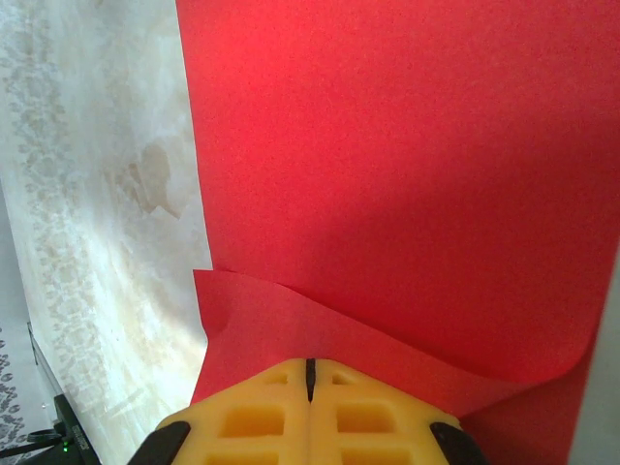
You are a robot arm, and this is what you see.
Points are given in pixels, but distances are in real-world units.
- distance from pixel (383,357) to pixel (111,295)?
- 19.4 cm
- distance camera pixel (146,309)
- 18.1 cm
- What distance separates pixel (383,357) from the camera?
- 7.8 cm
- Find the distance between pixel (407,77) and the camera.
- 6.3 cm
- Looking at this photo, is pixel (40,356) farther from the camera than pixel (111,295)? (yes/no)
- Yes
